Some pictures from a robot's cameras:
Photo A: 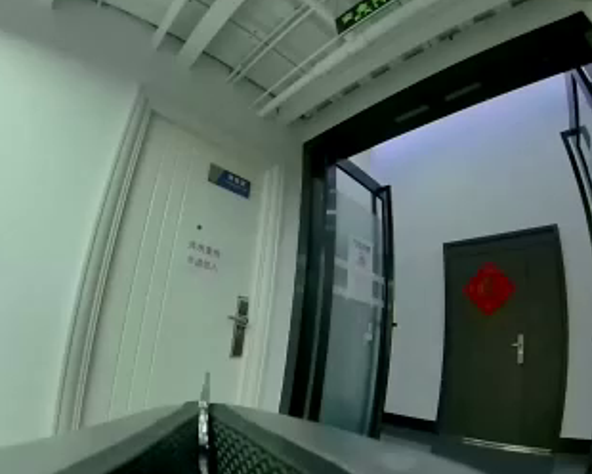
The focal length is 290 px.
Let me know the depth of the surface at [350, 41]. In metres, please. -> About 1.40 m.
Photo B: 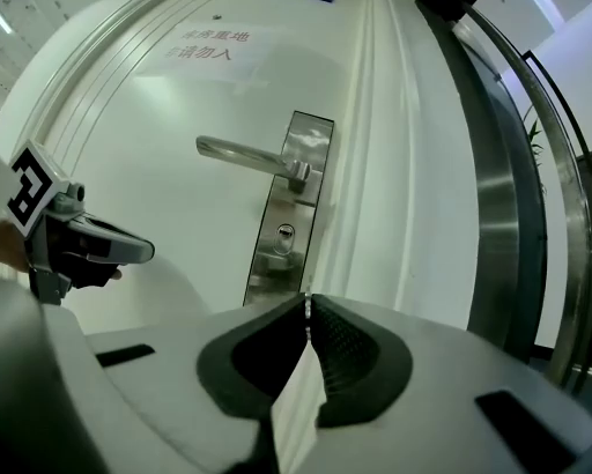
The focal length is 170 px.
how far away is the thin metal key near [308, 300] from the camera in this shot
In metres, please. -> About 0.11 m.
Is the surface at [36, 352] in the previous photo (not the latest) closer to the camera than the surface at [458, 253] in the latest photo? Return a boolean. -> False
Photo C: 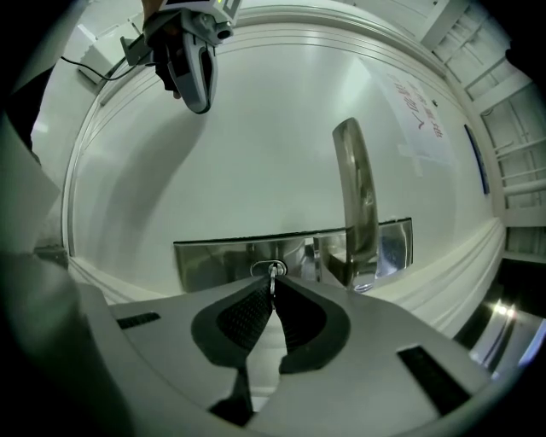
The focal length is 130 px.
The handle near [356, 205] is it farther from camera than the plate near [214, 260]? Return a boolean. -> False
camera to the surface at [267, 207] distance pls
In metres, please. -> About 0.15 m.
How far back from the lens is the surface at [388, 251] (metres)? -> About 0.14 m.
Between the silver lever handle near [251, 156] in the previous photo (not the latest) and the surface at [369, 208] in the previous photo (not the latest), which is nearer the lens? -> The silver lever handle near [251, 156] in the previous photo (not the latest).
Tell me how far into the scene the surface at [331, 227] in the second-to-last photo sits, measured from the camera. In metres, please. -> About 0.23 m.
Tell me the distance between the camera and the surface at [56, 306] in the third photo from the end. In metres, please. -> About 0.84 m.
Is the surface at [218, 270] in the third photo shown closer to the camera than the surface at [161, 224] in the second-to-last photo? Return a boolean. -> True
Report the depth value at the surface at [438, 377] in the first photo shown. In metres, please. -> About 3.28 m.
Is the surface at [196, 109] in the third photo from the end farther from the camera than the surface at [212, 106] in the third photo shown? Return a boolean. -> True
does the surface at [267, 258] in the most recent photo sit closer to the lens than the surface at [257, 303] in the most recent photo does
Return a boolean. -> False
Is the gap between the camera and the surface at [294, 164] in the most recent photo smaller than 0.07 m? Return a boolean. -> False
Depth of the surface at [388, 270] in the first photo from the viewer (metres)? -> About 2.33 m.
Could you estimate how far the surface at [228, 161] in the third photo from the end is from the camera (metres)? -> About 1.70 m.
